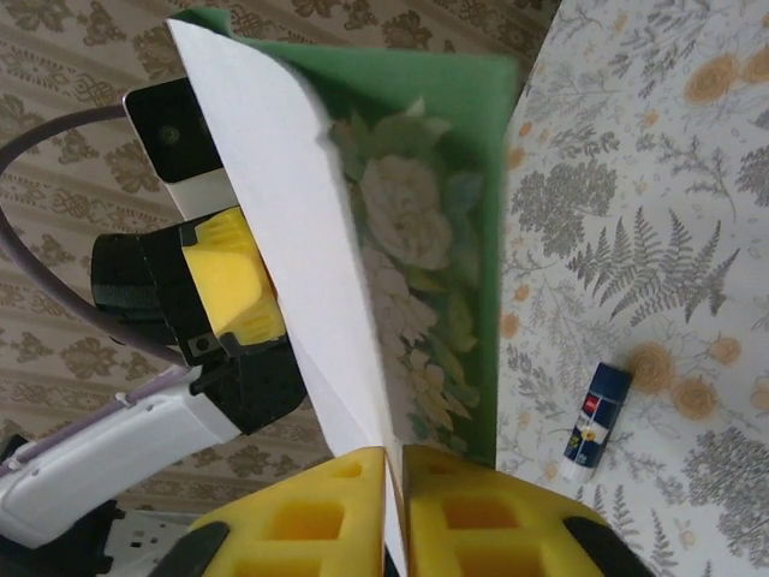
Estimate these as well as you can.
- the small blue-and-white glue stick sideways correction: 17 centimeters right.
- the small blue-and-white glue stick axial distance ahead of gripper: 22 centimeters.
